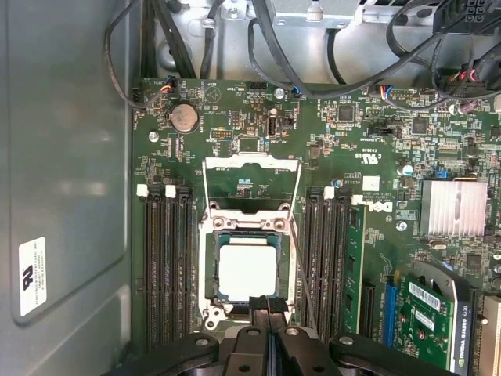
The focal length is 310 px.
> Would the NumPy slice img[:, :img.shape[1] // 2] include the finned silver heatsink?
No.
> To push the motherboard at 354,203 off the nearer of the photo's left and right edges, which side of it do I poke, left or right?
Left.
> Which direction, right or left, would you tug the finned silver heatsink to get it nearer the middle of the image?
Left.
